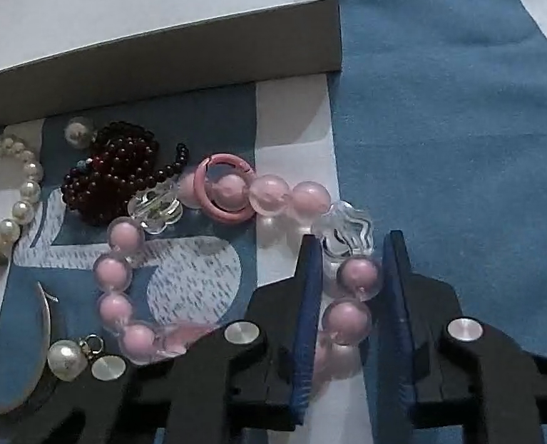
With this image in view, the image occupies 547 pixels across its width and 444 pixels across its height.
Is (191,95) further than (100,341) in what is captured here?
Yes

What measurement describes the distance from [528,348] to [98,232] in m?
0.146

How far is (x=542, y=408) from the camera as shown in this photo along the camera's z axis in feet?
0.207

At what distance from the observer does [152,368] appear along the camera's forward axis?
8.2cm

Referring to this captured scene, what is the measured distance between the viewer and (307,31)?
5.72 inches

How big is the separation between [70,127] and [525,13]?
212mm

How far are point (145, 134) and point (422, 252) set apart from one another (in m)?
0.107

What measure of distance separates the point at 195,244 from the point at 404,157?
0.248 feet

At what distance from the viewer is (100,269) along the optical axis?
0.137 m

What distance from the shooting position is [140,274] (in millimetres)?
142

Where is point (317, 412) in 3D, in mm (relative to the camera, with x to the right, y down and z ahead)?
(10, 53, 113)

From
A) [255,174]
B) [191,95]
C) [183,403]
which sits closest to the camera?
[183,403]

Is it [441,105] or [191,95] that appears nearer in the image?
[441,105]

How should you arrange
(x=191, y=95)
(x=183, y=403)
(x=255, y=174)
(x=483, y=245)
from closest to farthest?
(x=183, y=403)
(x=483, y=245)
(x=255, y=174)
(x=191, y=95)

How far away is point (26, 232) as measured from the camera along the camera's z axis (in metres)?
0.160

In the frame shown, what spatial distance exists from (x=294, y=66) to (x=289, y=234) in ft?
0.219

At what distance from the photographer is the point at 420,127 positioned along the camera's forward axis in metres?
0.147

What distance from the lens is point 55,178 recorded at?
0.169 m

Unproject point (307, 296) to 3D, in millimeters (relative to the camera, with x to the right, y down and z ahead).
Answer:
(7, 17, 97)

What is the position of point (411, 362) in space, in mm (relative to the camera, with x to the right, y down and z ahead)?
(24, 27, 75)

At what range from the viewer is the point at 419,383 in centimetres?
7.0

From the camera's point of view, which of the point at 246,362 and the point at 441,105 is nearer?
the point at 246,362
